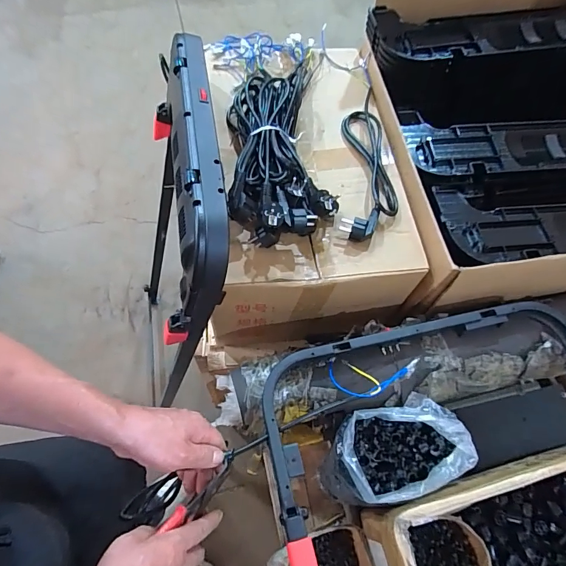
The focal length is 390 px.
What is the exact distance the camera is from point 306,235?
0.624m

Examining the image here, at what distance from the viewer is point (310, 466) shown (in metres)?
0.728

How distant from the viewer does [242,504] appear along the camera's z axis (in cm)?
123.5

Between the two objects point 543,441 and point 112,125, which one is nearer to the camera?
point 543,441

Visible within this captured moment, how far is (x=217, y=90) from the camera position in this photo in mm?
752

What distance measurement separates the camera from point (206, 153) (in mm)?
535

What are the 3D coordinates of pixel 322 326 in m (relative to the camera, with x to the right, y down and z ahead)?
(0.070, 0.076, 0.692)

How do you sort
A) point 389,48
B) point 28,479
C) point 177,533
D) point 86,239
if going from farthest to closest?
1. point 86,239
2. point 389,48
3. point 28,479
4. point 177,533

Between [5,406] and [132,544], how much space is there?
192 millimetres

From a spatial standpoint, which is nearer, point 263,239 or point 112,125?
point 263,239

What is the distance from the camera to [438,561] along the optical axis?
0.598 m

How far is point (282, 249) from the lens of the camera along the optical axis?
60.9cm

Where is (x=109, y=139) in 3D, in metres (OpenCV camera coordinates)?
(-0.848, -0.702, 1.924)

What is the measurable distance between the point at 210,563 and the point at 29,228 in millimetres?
1450

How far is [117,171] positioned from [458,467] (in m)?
1.750

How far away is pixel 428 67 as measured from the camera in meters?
0.715

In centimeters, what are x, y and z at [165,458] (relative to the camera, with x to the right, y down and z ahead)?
(-13.0, 19.4, 43.7)

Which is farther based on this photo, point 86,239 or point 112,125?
point 112,125

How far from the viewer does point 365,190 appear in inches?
26.25

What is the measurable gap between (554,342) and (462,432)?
0.705 feet

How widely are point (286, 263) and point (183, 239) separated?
0.531 ft

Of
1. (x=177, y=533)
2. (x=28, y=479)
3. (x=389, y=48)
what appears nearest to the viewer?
(x=177, y=533)

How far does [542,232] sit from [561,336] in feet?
0.586
